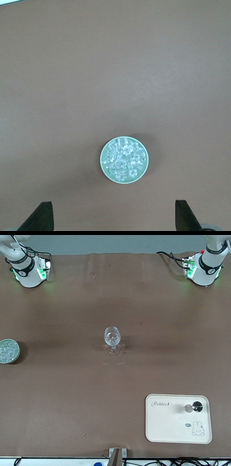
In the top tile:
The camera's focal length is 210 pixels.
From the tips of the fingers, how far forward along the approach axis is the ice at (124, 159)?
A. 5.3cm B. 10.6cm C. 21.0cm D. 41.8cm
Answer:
D.
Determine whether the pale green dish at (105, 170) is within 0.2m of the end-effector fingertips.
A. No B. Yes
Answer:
A.
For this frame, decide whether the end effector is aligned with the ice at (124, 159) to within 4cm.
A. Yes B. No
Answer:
B.
